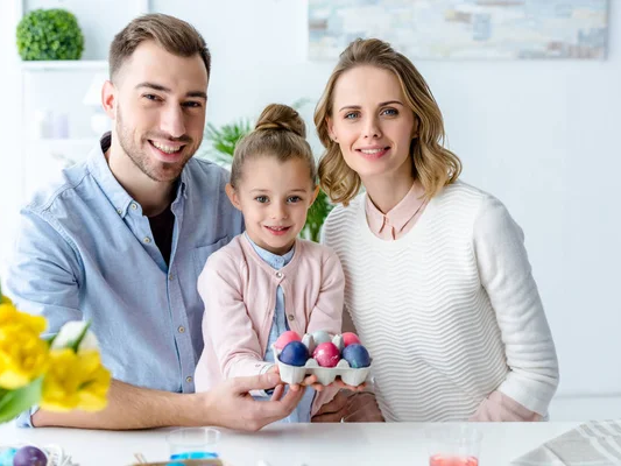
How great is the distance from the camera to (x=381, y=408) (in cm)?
220

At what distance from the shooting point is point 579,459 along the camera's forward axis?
1.57 metres

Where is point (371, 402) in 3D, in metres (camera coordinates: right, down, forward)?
(0.16, 0.46, 2.21)

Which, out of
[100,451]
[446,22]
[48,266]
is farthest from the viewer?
[446,22]

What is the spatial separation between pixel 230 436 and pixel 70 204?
77 centimetres

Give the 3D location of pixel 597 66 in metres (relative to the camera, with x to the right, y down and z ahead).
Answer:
(1.62, -0.94, 4.64)

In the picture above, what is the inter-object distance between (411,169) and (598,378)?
3.08 m

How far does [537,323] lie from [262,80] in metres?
2.73

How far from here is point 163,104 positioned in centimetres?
216

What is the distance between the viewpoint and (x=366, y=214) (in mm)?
2234

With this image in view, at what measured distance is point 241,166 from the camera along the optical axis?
2118 mm

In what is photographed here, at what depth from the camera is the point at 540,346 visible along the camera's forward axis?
2.08 m

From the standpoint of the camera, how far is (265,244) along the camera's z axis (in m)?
2.11

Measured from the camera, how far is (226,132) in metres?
4.15

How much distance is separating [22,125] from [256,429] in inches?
123

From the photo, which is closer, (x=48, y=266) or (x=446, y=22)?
(x=48, y=266)

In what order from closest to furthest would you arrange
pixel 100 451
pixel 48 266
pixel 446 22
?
pixel 100 451 → pixel 48 266 → pixel 446 22

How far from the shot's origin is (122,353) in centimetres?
213

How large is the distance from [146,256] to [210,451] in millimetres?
792

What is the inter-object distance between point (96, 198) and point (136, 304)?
0.30 m

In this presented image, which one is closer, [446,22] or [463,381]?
[463,381]

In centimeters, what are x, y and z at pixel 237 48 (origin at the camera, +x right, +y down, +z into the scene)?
(-40, -100, 442)
